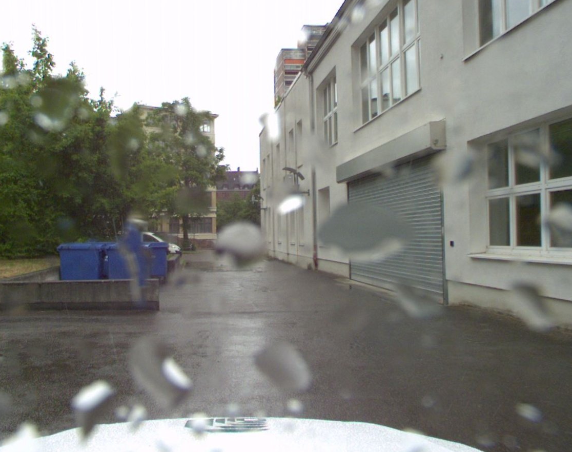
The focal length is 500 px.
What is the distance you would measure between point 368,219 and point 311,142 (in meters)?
7.25

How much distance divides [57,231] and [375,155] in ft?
36.6

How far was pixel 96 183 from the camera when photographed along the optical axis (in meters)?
18.9

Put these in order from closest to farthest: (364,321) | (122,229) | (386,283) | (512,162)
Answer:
(364,321)
(512,162)
(386,283)
(122,229)

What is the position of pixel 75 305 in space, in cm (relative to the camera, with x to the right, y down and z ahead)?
(-395, 146, 881)

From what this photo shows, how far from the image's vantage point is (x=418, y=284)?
477 inches

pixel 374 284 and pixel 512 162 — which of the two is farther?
pixel 374 284

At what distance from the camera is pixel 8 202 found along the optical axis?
16.1m

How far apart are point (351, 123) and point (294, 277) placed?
219 inches

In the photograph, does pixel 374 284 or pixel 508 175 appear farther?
pixel 374 284

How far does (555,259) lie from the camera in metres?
7.63

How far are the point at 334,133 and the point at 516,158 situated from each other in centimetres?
918

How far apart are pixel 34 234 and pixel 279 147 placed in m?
16.8

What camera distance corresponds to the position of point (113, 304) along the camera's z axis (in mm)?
8918

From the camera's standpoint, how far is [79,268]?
1306 cm

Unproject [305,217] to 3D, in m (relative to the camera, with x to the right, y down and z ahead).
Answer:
(0.72, -0.40, 22.81)

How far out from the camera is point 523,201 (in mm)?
11026

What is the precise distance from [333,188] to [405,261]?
265 inches

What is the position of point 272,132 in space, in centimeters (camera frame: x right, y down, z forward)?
(-105, -577, 3121)

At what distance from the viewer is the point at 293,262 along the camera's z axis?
25639mm

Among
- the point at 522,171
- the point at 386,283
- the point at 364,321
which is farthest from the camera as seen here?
the point at 386,283

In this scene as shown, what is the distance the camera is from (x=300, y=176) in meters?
22.1

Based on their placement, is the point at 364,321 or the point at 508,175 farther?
the point at 508,175
